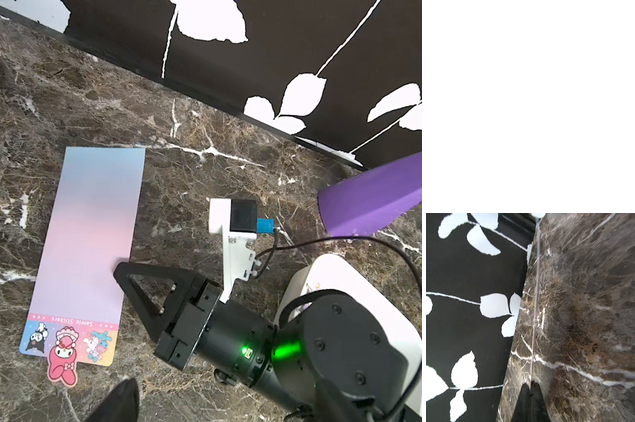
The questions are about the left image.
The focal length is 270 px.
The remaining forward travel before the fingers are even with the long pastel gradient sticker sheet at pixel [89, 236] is 23.5 centimeters.
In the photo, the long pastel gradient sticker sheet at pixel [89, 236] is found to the left of the gripper.
